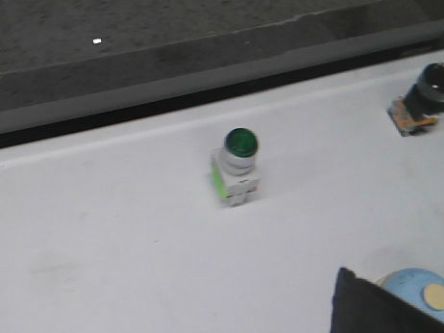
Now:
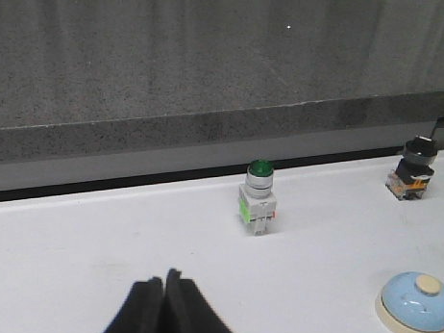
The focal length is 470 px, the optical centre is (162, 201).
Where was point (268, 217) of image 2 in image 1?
[248, 191]
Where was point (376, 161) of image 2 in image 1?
[378, 70]
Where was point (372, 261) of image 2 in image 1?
[367, 236]
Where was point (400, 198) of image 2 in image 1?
[404, 134]
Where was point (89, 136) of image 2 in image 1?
out of view
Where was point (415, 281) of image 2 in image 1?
[422, 293]
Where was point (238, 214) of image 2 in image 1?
[211, 175]
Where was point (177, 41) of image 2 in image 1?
out of view
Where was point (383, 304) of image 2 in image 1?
hidden
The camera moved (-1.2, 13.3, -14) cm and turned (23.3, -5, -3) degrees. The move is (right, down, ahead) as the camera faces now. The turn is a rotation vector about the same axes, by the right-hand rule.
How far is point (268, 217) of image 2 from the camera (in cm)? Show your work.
Match in image 1: (248, 191)
Lens distortion: small
Without the rotation = (248, 191) rotated by (-23.3, 5, 3) degrees = (296, 400)
Parallax in y = 400 - 217 = 183 px
Pixels from centre = 400 - 201 = 199 px
Depth = (focal length × move down - pixels from centre × move ahead) / parallax = (470 × 13.3 - 199 × (-14)) / 183 = (6251 - (-2786)) / 183 = 9037 / 183 = 49.4 cm
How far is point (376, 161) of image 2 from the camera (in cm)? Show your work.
Match in image 1: (378, 70)
Lens distortion: small
Without the rotation = (378, 70) rotated by (-23.3, 5, 3) degrees = (426, 276)
Parallax in y = 276 - 161 = 115 px
Pixels from centre = 276 - 201 = 75 px
Depth = (focal length × move down - pixels from centre × move ahead) / parallax = (470 × 13.3 - 75 × (-14)) / 115 = (6251 - (-1050)) / 115 = 7301 / 115 = 63.5 cm
